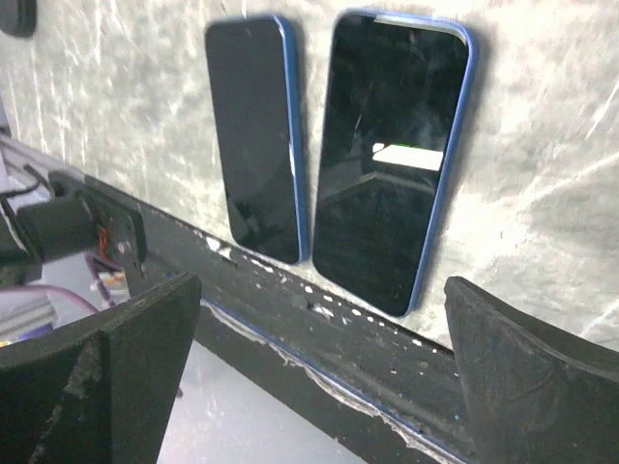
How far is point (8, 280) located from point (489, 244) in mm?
420

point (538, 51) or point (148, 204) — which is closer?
point (538, 51)

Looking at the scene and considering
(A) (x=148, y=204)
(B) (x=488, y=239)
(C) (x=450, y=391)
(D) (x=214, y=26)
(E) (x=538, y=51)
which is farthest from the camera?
(A) (x=148, y=204)

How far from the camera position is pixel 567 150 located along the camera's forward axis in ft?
0.504

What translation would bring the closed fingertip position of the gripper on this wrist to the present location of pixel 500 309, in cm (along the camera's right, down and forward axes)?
(4.4, 0.1, -4.8)

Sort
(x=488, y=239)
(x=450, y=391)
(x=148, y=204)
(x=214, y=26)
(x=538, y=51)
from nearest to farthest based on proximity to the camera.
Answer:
1. (x=538, y=51)
2. (x=488, y=239)
3. (x=450, y=391)
4. (x=214, y=26)
5. (x=148, y=204)

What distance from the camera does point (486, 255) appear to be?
18.9cm

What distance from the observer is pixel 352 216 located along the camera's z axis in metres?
0.224

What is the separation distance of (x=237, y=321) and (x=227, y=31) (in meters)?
0.213

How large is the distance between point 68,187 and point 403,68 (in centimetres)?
44.3

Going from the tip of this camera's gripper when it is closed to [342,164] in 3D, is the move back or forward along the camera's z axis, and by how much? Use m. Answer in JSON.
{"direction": "forward", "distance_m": 0.069}

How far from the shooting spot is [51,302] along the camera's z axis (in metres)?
0.719

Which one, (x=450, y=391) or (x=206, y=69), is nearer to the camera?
(x=450, y=391)

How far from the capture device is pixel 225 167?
0.286m

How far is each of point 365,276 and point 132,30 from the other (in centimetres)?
26.3

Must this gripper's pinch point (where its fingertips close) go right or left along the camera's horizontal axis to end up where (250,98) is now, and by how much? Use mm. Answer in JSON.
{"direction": "left", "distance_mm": 38}

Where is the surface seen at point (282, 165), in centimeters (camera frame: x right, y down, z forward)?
(-1.5, -3.9, 24.8)

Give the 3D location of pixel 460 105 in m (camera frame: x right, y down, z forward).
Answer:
(0.062, -0.051, 0.167)

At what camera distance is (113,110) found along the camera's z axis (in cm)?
38.8

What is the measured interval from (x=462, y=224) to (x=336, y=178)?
71mm

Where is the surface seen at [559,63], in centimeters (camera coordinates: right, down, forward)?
(9.2, -6.2, 14.7)

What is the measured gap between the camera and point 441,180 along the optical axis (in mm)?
183

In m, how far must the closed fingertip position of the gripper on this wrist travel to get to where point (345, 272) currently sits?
0.092

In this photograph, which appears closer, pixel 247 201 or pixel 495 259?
pixel 495 259

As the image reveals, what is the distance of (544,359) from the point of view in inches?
2.91

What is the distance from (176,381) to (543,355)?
4.04 inches

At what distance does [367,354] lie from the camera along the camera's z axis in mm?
260
